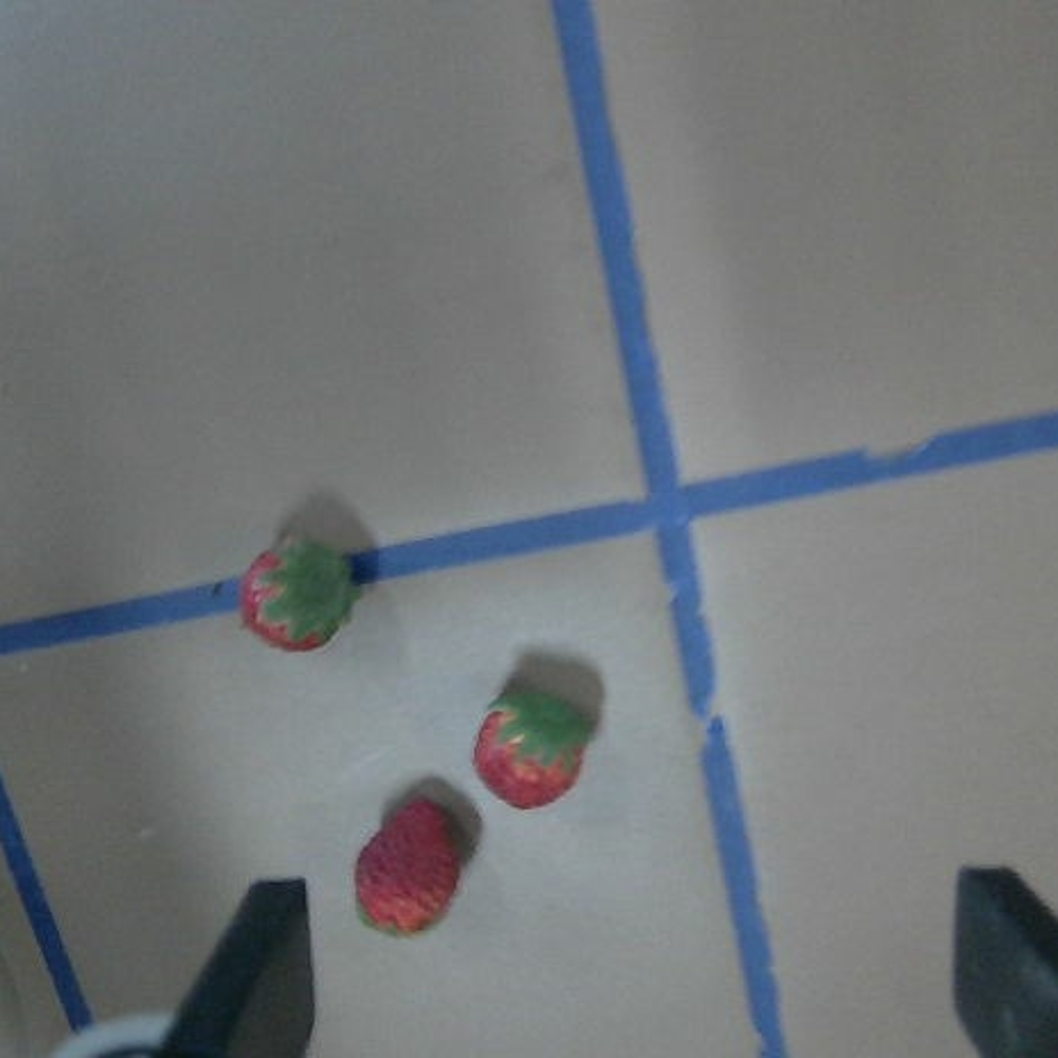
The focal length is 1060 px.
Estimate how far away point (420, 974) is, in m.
0.34
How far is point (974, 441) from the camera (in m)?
0.27
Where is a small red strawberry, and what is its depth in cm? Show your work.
Pixel: (297, 596)
Endpoints: (250, 570), (348, 619)
Size in pixels = sqrt((348 - 250)**2 + (619 - 570)**2) = 110 px
Actual size ~ 3.0 cm
Distance from the camera = focal length * actual size / size in pixels = 1060 * 3.0 / 110 = 28.9 cm
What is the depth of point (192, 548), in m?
0.32
